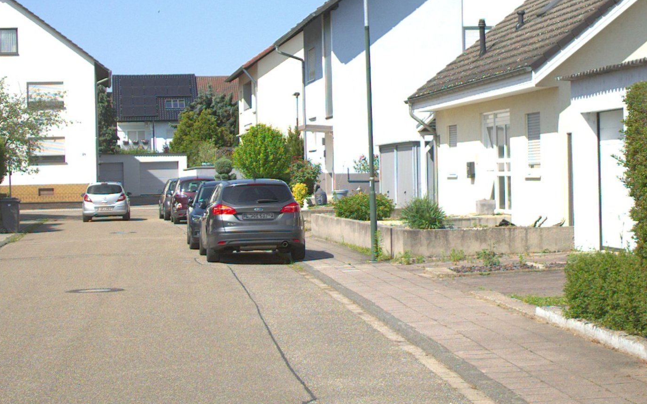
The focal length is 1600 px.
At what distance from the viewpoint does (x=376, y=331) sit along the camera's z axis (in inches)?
621

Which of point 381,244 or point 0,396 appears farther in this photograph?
point 381,244

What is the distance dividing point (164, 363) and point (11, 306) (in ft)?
21.6

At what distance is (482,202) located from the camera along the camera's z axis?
123 feet

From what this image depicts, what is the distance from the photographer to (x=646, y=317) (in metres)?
12.9

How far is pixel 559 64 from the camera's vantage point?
95.1 ft

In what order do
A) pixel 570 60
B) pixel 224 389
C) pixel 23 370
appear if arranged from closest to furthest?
1. pixel 224 389
2. pixel 23 370
3. pixel 570 60

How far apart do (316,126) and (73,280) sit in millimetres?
45596

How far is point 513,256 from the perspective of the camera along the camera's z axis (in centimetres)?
2614

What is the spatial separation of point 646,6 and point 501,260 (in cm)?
785

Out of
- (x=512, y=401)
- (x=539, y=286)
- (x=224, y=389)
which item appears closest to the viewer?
(x=512, y=401)

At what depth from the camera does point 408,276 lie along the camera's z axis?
913 inches

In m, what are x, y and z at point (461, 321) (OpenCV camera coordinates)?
(1.38, 1.19, 16.12)

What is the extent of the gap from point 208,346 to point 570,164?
54.7ft

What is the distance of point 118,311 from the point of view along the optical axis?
59.2 feet

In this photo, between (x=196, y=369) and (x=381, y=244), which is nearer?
(x=196, y=369)

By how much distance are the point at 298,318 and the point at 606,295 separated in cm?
435

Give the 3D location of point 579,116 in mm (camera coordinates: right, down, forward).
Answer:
(4691, -1555, 29472)

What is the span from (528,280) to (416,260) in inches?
194

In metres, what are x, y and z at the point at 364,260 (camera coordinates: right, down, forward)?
(0.69, 0.99, 27.15)

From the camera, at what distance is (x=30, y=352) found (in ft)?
45.6

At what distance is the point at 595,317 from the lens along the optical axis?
14438mm
